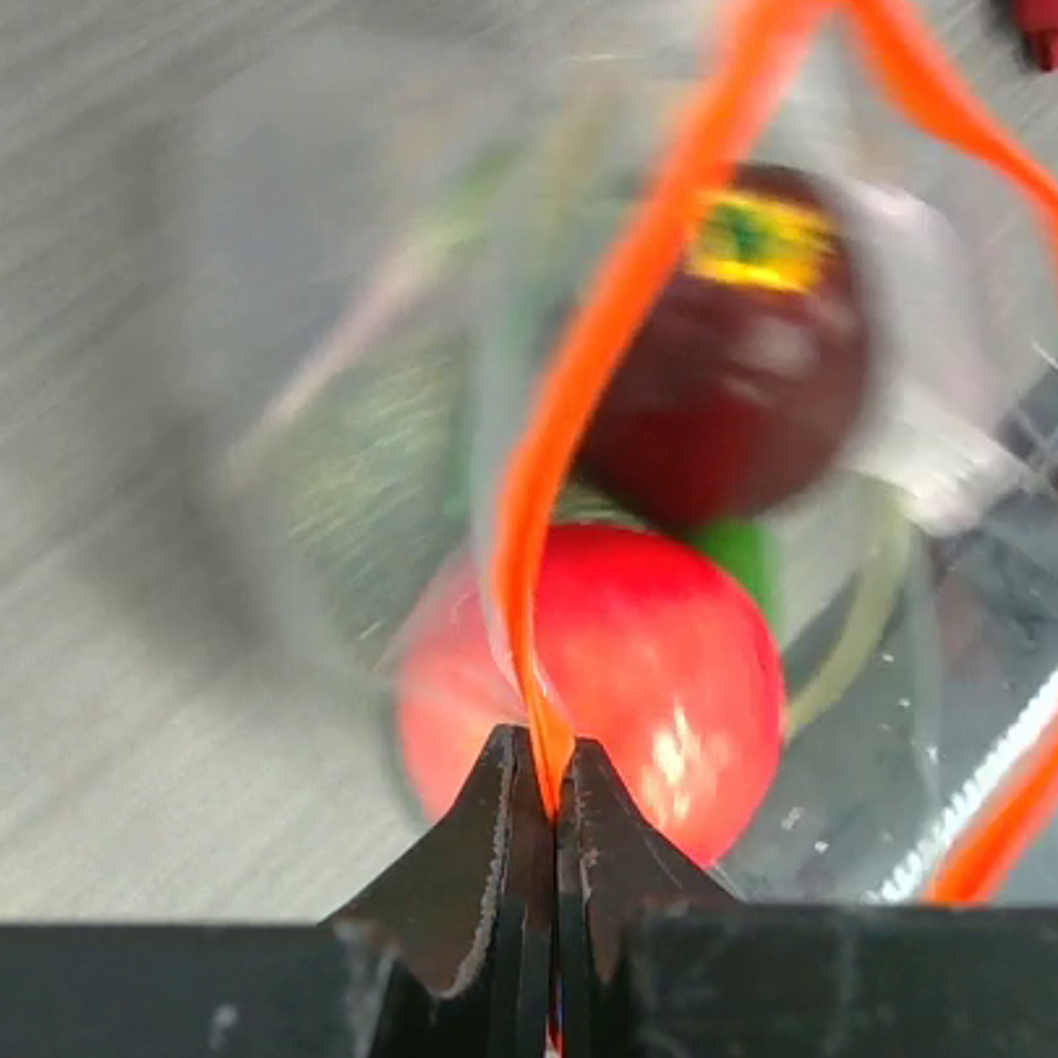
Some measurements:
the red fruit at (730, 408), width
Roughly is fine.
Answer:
0.05 m
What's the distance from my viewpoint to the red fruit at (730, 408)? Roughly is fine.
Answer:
0.20 m
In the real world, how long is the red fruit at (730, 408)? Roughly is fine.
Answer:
0.07 m
